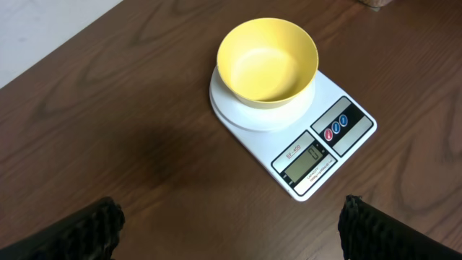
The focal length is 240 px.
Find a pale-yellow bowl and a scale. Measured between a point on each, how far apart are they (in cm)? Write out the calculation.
Pale-yellow bowl: at (267, 57), depth ≈ 32.4 cm
Scale: at (302, 136), depth ≈ 30.4 cm
Gap in the image plane ≈ 11.7 cm
Depth gap = 32.4 - 30.4 = 2.0 cm
Total distance = sqrt(gap in the image plane^2 + depth gap^2) = sqrt(11.7^2 + 2.0^2) = 11.9 cm
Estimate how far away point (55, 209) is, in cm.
32.2
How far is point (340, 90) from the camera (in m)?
0.322
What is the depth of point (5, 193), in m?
0.336
